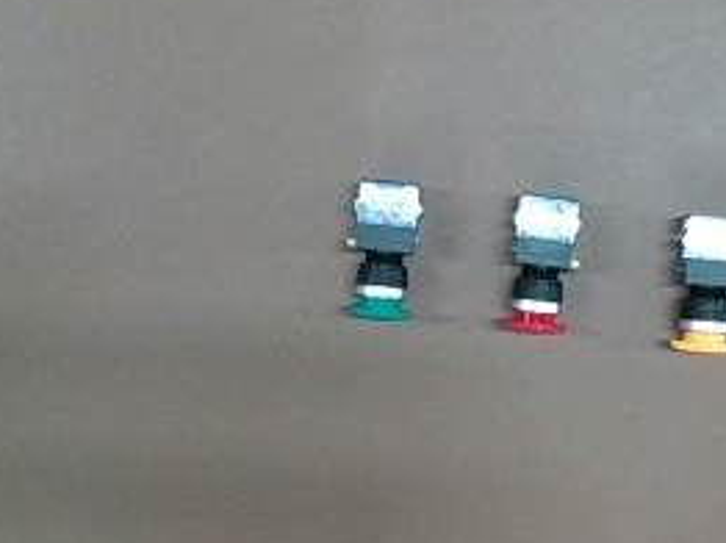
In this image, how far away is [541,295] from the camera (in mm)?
596

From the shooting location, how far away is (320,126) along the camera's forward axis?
24.93 inches

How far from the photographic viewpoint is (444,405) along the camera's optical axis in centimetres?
63.5

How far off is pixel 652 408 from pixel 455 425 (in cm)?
11.7

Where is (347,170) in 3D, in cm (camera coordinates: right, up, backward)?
(-0.7, 5.8, -63.3)

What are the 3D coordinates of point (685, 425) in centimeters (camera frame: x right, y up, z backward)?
(19.2, -9.1, -61.5)

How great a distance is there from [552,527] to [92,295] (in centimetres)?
30.6

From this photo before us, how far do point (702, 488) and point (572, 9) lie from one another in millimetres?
292

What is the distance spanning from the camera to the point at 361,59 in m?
0.627

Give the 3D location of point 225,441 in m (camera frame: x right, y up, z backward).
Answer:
(-0.080, -0.102, -0.654)

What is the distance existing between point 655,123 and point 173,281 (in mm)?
296

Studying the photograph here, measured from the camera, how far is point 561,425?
0.626 m

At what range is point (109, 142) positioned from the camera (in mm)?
651

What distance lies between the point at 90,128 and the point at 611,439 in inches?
13.94

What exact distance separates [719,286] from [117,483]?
0.374 metres

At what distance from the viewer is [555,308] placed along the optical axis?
0.593 meters

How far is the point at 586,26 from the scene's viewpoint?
607 mm

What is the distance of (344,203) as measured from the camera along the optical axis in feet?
2.081

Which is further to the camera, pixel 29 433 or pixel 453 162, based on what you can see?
pixel 29 433
